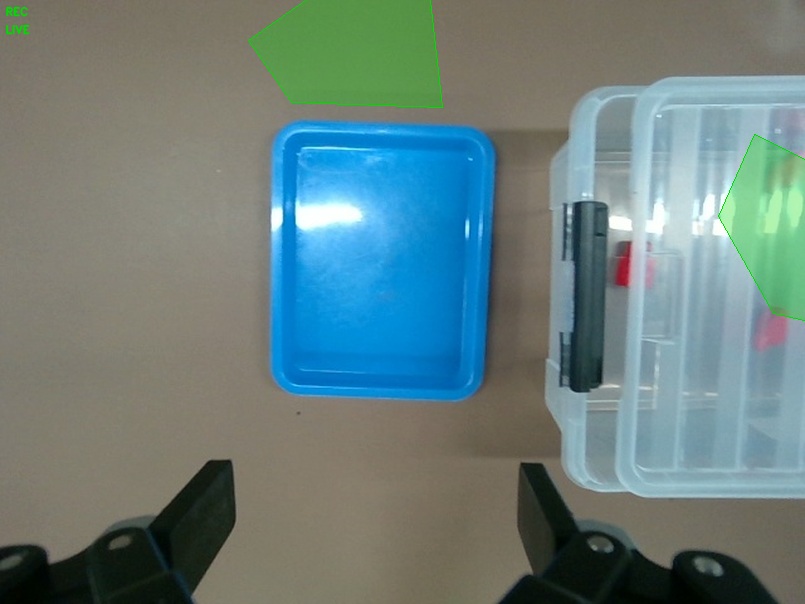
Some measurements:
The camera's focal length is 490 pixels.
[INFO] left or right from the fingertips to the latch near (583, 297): Right.
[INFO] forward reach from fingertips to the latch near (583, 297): 29 cm.
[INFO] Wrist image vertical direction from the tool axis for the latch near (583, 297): Up.
